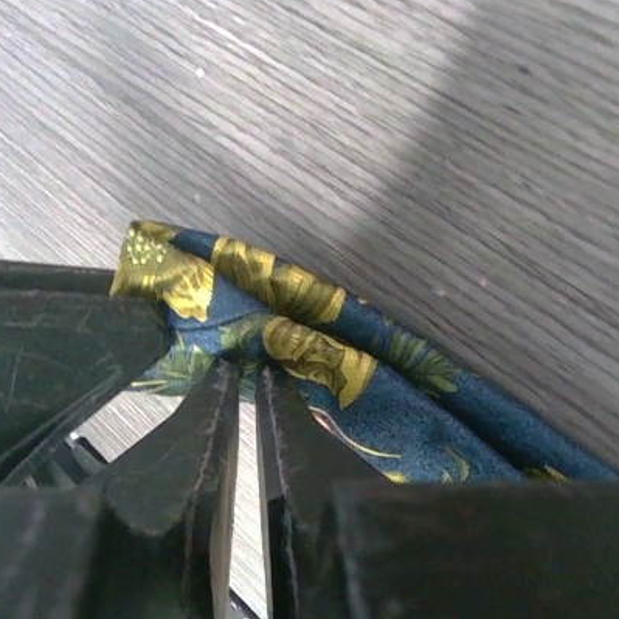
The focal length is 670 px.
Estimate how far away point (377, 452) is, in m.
0.13
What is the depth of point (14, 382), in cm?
12.8
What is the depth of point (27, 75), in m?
0.19
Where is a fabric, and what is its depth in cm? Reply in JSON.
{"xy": [433, 424], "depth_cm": 12.3}
